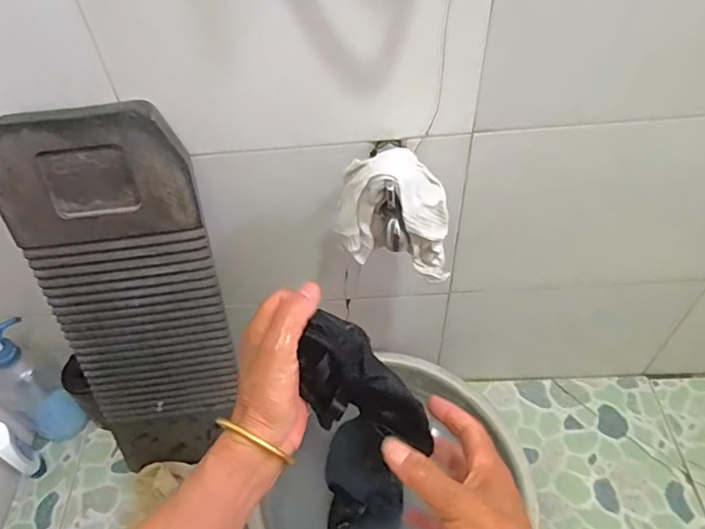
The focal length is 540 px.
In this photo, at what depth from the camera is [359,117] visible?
517 millimetres

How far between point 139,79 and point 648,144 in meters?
0.50

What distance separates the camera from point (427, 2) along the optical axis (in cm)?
43.7

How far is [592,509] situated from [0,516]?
84.4 centimetres

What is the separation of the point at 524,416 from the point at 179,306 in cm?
56.5

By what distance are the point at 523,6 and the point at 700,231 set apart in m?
0.37

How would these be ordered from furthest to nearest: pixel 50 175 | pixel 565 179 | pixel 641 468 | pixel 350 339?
pixel 641 468 > pixel 565 179 > pixel 50 175 > pixel 350 339

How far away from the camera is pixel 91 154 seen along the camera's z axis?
19.11 inches

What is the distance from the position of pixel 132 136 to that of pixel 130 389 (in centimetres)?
36.2

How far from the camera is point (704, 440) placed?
0.84m

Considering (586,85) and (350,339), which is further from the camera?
(586,85)

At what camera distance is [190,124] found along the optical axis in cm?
51.1

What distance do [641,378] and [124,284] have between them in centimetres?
80.3

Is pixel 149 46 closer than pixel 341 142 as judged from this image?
Yes

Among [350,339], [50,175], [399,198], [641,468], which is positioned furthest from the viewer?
[641,468]

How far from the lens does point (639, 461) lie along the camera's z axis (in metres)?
0.82

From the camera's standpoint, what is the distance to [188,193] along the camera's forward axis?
1.722 feet

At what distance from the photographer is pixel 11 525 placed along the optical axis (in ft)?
2.46

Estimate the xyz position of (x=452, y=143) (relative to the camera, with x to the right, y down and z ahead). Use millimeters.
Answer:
(98, -120, 543)

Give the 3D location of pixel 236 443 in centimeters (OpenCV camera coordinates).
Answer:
(-7.5, 11.4, 33.8)

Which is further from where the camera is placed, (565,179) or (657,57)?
(565,179)

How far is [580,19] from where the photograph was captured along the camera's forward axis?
473mm

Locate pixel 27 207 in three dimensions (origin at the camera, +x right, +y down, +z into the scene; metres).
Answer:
(-0.318, -0.055, 0.503)
